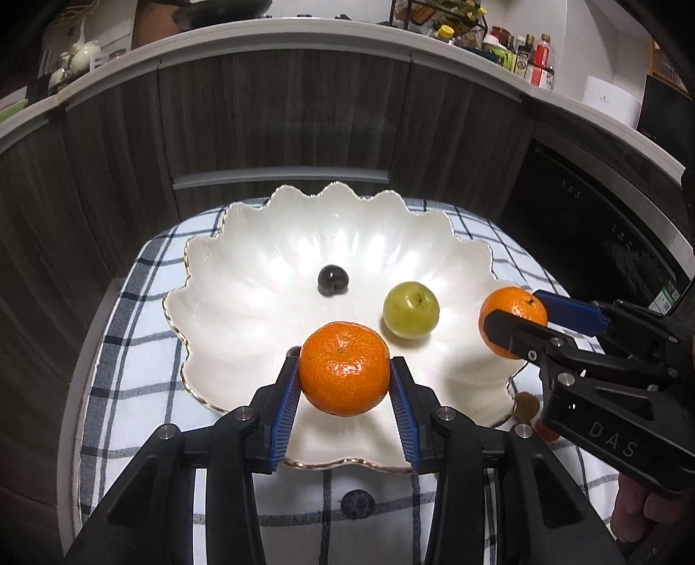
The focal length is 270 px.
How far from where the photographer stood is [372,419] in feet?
0.580

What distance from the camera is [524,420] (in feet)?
0.576

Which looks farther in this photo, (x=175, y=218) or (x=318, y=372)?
(x=175, y=218)

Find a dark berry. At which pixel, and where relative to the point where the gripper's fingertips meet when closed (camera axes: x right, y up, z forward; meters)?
(356, 503), offset (0.008, -0.095, 0.000)

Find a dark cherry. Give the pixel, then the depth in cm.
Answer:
(332,278), 24.6 cm

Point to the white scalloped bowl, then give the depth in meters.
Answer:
(243, 313), 0.221 meters

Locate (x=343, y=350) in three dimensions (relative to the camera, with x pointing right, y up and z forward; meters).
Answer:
(0.000, -0.023, 0.109)

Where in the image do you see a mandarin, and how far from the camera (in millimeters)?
[345,368], 104 millimeters

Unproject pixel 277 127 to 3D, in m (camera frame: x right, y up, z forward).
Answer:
(-0.156, 0.399, 0.526)

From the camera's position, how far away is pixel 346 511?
0.128 m

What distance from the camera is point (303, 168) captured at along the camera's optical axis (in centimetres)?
62.2

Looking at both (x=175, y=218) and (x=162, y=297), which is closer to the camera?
(x=162, y=297)

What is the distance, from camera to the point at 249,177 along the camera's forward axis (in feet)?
1.980

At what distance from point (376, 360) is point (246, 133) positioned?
0.636 m

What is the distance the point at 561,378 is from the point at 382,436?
0.127 m

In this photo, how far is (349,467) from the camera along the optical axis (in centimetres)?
15.9

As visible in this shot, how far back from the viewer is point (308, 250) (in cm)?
28.9

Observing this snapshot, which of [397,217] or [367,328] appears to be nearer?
[367,328]

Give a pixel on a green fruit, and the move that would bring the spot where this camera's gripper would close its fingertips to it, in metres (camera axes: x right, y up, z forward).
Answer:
[411,310], offset (0.053, 0.024, 0.073)

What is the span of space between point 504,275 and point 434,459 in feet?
1.086

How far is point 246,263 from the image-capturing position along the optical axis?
0.797 ft

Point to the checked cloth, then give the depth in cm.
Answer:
(130, 348), 18.6 cm

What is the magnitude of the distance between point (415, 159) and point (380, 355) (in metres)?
0.675
